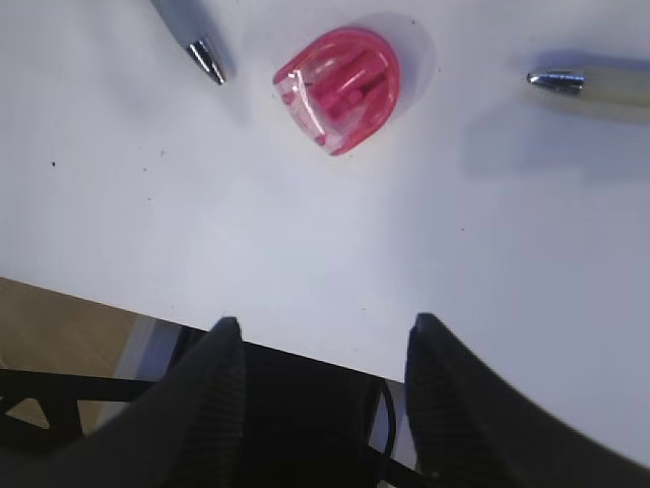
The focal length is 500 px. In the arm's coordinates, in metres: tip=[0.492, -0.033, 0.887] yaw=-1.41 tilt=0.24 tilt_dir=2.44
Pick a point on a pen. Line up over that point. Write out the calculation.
Pen: at (596, 83)
Spot straight below the gripper: (360, 165)
Error right in the picture: about 0.074 m
Error up in the picture: about 0.038 m
Picture right, in the arm's axes = (cos(yaw), sin(yaw)) = (cos(-1.41), sin(-1.41)) = (0.160, -0.987)
Picture up, in the arm's axes = (-sin(yaw), cos(yaw)) = (0.987, 0.160)
Move = error right * picture right + error up * picture up = 0.074 * (0.160, -0.987) + 0.038 * (0.987, 0.160) = (0.049, -0.067) m
Target = tip + move = (0.492, -0.033) + (0.049, -0.067) = (0.541, -0.100) m
Distance to move = sqrt(0.049^2 + (-0.067)^2) = 0.083 m
Lined up before moving (within 0.02 m)? 0.083 >= 0.02, so no
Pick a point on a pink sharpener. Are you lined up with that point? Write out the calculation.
Pink sharpener: at (337, 88)
Spot straight below the gripper: (360, 165)
Error right in the picture: about -0.008 m
Error up in the picture: about 0.034 m
Picture right, in the arm's axes = (cos(yaw), sin(yaw)) = (cos(-1.41), sin(-1.41)) = (0.160, -0.987)
Picture up, in the arm's axes = (-sin(yaw), cos(yaw)) = (0.987, 0.160)
Move = error right * picture right + error up * picture up = -0.008 * (0.160, -0.987) + 0.034 * (0.987, 0.160) = (0.032, 0.013) m
Target = tip + move = (0.492, -0.033) + (0.032, 0.013) = (0.524, -0.020) m
Distance to move = sqrt(0.032^2 + 0.013^2) = 0.035 m
Lined up (within 0.02 m)? 0.035 >= 0.02, so no
